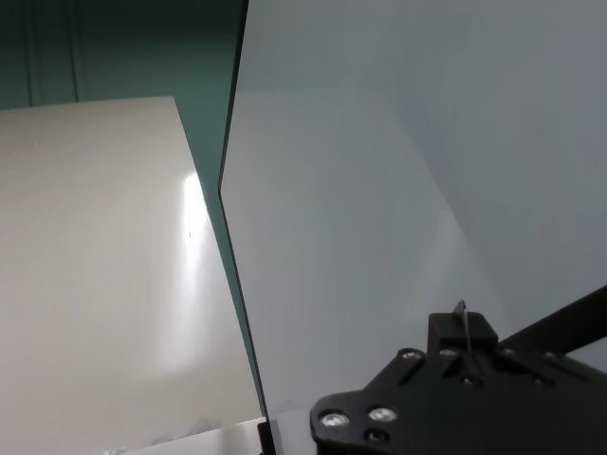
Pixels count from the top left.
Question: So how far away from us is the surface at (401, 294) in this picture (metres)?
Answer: 0.360 m

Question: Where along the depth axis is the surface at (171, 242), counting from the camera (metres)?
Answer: 1.608 m

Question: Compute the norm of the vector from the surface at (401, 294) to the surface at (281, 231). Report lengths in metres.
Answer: 0.288 m

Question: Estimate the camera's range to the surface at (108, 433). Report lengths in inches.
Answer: 49.1 in

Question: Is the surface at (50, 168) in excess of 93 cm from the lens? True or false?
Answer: True

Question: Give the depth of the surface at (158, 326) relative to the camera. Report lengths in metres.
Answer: 1.432 m

